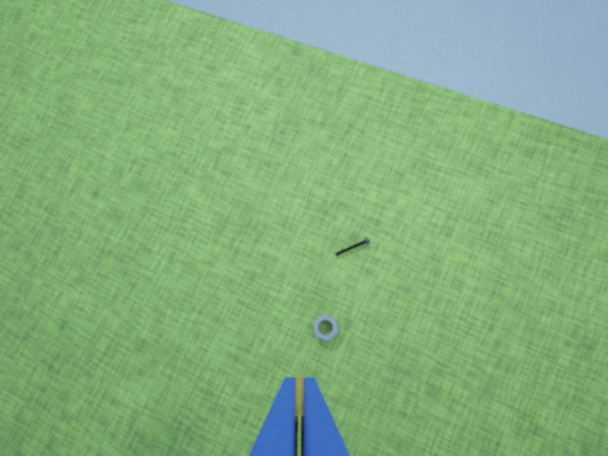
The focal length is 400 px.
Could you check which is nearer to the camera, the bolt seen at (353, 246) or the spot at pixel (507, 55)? the bolt seen at (353, 246)
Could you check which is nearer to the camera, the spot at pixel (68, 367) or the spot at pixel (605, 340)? the spot at pixel (605, 340)
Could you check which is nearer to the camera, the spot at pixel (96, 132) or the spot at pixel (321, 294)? the spot at pixel (321, 294)
